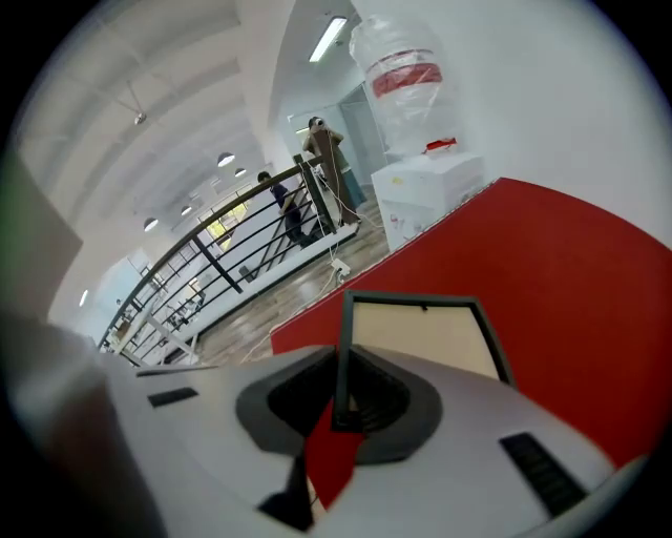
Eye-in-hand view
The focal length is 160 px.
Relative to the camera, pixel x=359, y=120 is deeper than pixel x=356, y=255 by 1.3 meters.
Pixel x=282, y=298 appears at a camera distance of 1.6 meters.
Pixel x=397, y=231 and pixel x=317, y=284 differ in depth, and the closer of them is pixel x=397, y=231.
